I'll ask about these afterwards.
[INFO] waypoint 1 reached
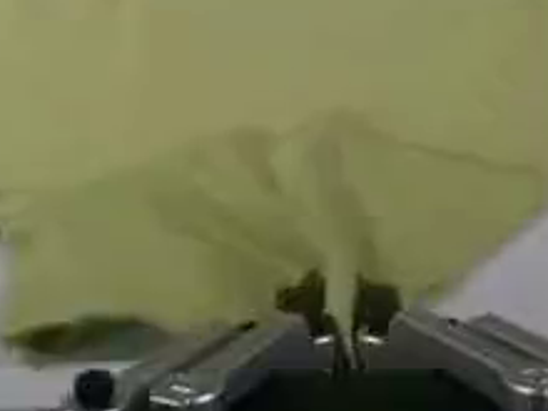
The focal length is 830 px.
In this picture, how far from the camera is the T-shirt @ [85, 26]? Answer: 14.9 inches
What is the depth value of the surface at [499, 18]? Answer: 15.0 inches
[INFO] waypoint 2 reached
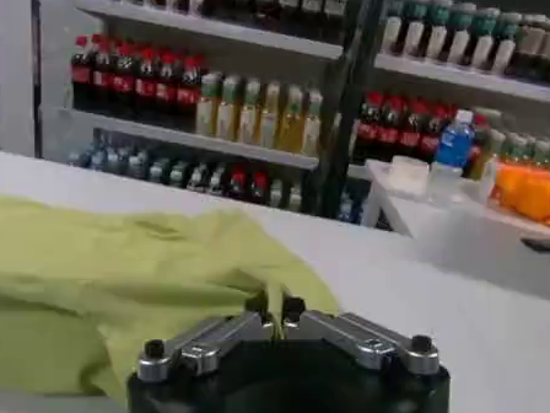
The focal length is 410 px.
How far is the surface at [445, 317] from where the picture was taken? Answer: 18.3 inches
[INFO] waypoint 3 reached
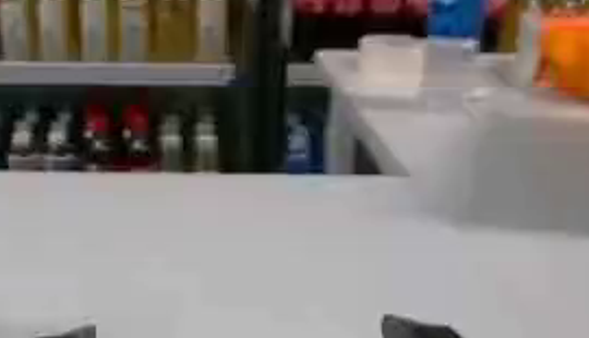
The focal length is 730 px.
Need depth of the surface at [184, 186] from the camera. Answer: 25.1 inches
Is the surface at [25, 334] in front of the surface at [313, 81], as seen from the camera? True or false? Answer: true
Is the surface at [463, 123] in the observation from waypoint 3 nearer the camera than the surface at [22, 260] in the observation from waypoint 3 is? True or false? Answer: false
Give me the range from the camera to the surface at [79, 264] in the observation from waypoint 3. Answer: 19.2 inches
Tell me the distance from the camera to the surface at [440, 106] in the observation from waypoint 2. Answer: 54.3 inches
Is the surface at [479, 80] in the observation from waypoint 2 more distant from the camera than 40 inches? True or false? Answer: true
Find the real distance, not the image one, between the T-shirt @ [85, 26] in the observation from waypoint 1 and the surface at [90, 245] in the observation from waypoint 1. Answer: 6.0 inches
